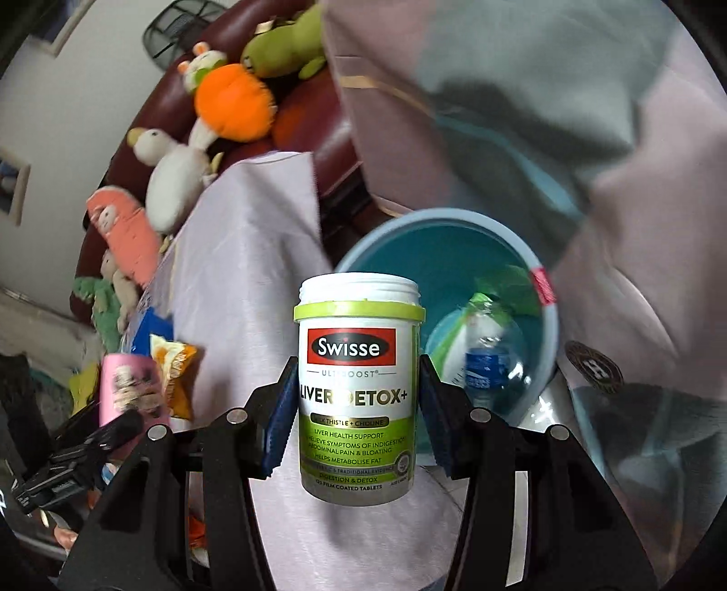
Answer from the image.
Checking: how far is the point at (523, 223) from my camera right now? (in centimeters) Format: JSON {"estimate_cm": 22.1}
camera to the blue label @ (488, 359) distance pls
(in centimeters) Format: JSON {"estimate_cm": 34.2}
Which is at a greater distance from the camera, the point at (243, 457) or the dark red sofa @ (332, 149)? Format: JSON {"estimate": "dark red sofa @ (332, 149)"}
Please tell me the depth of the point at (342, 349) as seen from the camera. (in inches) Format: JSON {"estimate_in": 3.6}
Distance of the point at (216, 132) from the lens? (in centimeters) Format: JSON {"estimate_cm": 72.4}
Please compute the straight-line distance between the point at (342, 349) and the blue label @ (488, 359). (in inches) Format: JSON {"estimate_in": 12.5}
